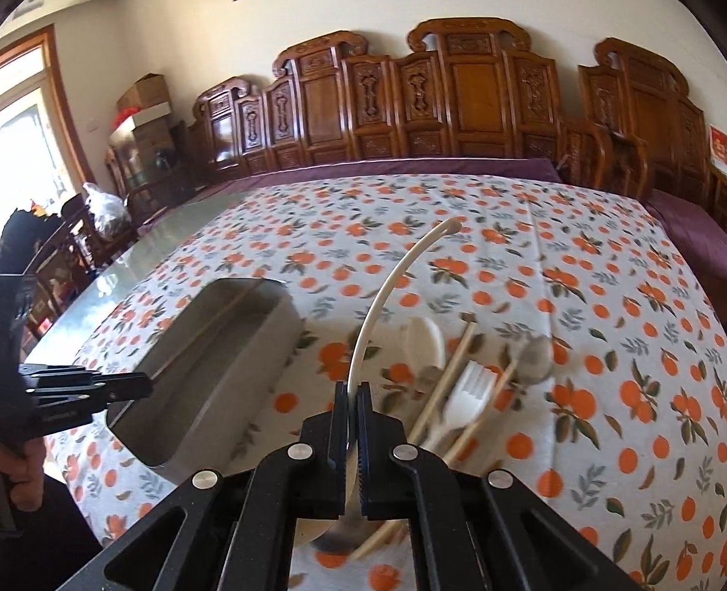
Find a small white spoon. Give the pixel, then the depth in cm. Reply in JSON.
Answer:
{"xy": [425, 341], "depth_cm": 25.3}

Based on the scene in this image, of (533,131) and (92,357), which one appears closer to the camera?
(92,357)

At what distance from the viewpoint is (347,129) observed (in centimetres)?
127.0

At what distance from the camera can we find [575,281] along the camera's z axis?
293 mm

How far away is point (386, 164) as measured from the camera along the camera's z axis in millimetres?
1141

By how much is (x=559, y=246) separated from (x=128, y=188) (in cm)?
218.4

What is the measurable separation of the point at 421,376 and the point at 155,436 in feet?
0.865

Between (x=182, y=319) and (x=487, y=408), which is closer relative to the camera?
(x=487, y=408)

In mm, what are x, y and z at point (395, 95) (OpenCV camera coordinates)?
(144, -875, 1113)

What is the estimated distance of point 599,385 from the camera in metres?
0.192

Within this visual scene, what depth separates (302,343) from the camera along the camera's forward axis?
11.67 inches

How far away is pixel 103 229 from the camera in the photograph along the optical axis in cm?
134.7

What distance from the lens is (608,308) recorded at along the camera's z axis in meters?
0.251

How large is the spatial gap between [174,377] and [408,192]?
0.499 m

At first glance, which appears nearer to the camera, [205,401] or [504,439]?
[504,439]

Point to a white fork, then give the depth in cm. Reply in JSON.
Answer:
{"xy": [472, 388], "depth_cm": 19.6}

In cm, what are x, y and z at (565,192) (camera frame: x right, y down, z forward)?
(40.4, -21.3, 48.7)

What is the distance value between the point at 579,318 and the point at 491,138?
42.36 inches

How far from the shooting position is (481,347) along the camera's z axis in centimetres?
25.3
